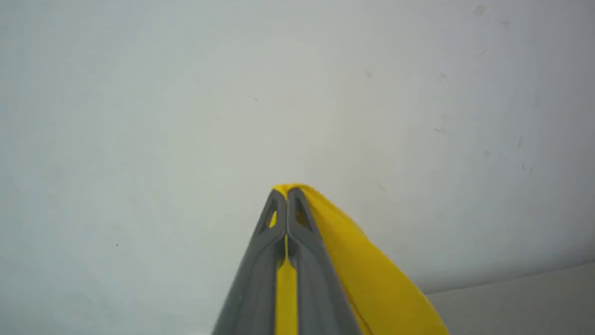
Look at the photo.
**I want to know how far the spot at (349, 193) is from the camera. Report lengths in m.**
0.494 m.

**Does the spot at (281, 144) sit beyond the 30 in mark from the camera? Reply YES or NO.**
NO.

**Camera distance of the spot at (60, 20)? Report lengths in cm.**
38.2 cm.

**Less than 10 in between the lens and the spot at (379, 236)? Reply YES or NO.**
NO.

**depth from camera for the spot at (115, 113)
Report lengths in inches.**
17.9 in.

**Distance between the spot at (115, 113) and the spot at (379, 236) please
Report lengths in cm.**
59.0 cm.

